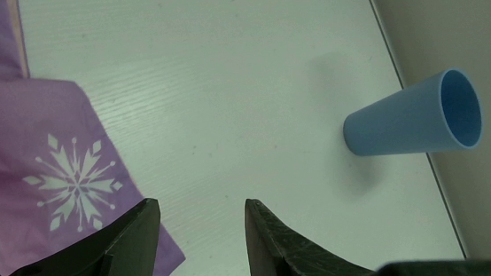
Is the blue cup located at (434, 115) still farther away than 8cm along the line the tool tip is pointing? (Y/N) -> Y
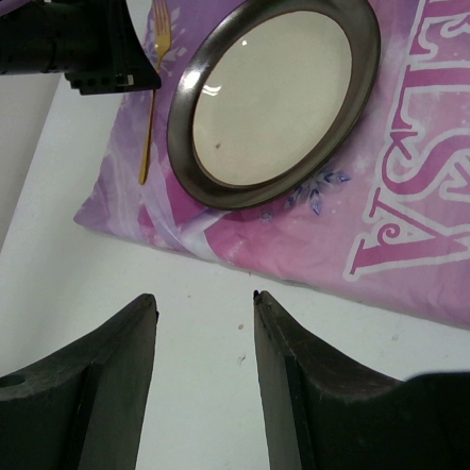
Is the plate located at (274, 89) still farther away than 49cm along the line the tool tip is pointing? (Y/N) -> N
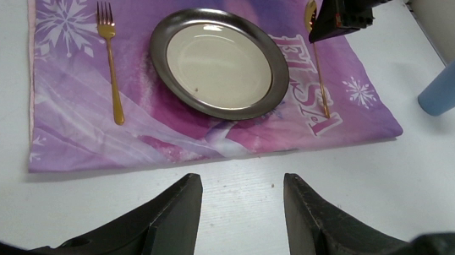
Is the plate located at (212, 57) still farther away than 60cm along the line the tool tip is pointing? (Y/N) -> N
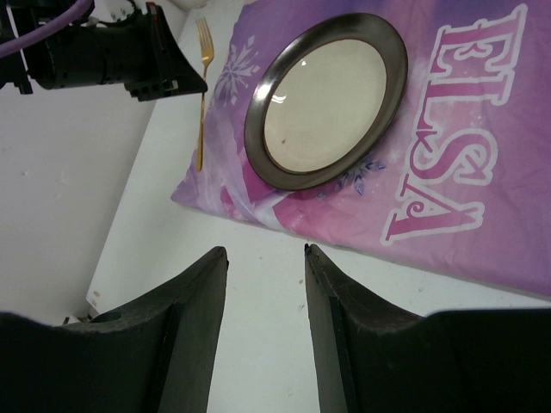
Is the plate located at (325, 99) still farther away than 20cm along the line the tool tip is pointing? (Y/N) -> Y
